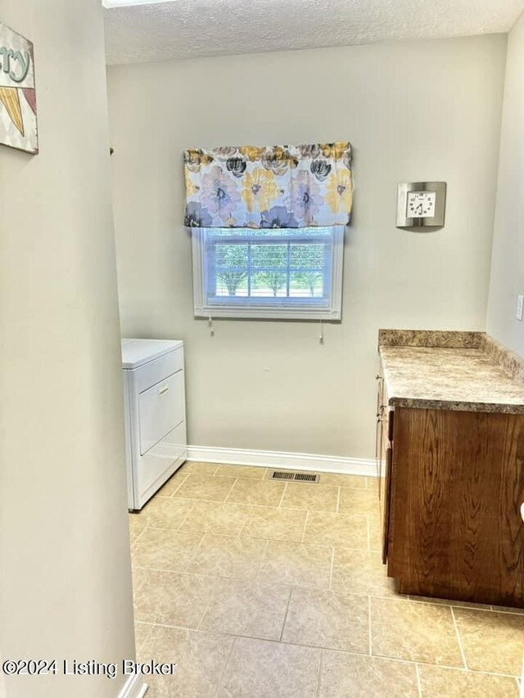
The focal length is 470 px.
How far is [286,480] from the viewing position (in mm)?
3092

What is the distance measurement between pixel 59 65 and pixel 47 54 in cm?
4

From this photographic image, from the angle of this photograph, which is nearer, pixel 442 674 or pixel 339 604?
pixel 442 674

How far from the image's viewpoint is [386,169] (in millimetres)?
2832

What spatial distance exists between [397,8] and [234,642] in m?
2.96

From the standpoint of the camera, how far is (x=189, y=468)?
10.8 ft

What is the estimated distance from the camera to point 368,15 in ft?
7.90

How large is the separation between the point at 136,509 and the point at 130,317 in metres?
1.33

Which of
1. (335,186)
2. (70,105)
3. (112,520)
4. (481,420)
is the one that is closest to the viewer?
(70,105)

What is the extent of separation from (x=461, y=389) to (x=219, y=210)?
1.82m

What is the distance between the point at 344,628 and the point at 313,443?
1449 millimetres

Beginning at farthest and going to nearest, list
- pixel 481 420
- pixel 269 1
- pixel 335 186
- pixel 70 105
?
pixel 335 186, pixel 269 1, pixel 481 420, pixel 70 105

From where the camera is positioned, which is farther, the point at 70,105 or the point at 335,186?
the point at 335,186

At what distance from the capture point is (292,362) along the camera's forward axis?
316 centimetres

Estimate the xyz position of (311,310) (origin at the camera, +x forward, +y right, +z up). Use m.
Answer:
(3.06, 0.32, 0.25)

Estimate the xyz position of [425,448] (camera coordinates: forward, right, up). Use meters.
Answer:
(1.90, 0.66, -0.40)

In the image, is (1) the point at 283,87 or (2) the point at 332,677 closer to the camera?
(2) the point at 332,677

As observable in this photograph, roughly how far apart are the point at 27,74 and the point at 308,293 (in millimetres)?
2249

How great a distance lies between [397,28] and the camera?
255 cm

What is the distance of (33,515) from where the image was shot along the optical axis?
1.04 metres

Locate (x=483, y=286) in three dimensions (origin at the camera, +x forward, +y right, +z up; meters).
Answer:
(2.83, 1.33, 0.37)

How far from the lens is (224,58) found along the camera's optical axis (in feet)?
9.58

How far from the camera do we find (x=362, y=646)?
1755 mm
